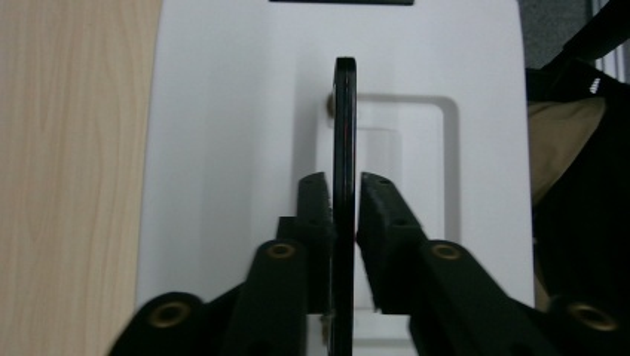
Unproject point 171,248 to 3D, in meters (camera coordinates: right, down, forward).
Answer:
(-0.057, 0.028, 0.129)

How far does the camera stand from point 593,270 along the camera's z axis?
1.078 ft

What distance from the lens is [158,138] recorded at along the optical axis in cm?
12.6

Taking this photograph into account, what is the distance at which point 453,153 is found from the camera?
147 mm

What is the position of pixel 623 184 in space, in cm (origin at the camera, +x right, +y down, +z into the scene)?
(31.4, 0.6, 32.6)

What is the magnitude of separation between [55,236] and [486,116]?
349 millimetres

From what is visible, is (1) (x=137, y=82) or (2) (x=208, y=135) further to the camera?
(1) (x=137, y=82)

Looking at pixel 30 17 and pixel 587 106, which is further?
pixel 587 106

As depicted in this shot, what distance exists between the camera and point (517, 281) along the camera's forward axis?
16.3 cm

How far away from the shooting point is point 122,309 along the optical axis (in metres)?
0.28

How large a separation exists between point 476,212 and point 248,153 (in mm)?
110

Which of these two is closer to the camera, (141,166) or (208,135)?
(208,135)

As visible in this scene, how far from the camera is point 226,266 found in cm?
13.0

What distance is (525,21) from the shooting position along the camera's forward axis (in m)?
1.00

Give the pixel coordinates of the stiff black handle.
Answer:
(342, 134)

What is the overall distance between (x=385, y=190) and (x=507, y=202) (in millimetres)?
99

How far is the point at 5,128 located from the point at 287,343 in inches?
14.84

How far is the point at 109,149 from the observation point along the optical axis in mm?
292
